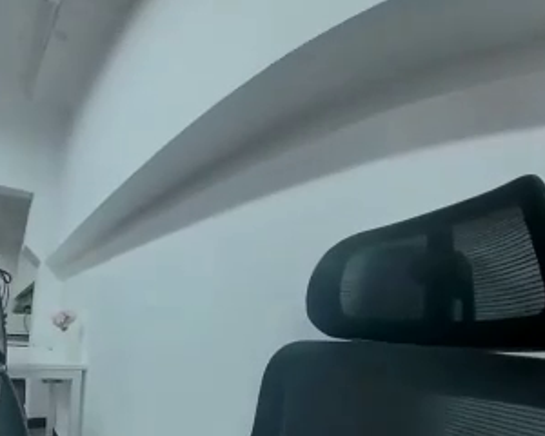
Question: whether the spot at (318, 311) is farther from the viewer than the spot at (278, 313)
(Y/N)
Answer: N

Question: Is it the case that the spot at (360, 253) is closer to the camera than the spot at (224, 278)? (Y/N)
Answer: Y

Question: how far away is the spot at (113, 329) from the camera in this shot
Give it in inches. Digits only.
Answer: 36.0

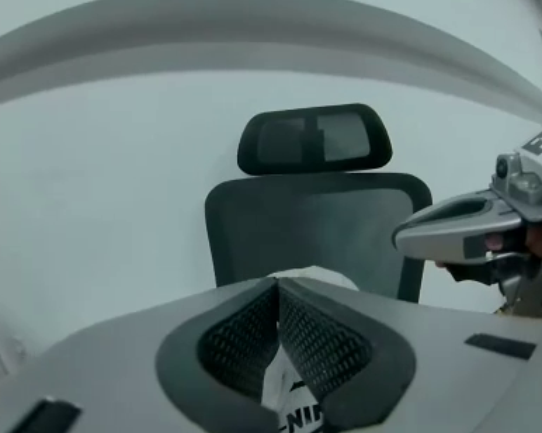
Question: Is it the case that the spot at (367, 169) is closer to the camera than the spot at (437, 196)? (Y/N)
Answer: Y

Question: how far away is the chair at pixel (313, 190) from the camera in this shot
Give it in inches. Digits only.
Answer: 19.6

